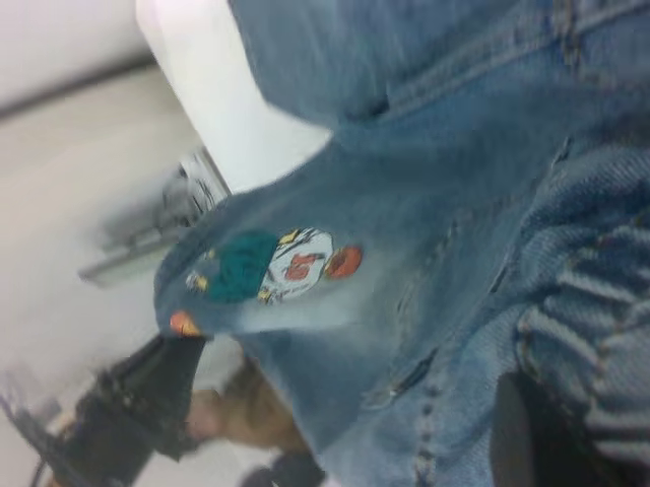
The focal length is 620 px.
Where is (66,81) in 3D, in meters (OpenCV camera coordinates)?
(-0.410, -0.272, 1.011)

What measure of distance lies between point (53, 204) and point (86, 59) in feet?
0.895

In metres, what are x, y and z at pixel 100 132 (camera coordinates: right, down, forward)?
(-0.364, -0.194, 1.031)

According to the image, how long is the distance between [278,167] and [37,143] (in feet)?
1.744

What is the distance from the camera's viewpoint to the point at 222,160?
0.938 m

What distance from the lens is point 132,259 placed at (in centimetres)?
136.8

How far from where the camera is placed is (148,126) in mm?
1070

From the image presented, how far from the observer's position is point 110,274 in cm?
136.8

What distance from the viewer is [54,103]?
3.337 feet

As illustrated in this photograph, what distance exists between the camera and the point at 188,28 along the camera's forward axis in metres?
0.741

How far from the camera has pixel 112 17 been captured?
0.924 m

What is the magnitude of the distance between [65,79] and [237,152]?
1.227ft

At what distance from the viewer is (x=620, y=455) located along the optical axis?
0.108 meters

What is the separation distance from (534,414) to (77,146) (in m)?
1.033
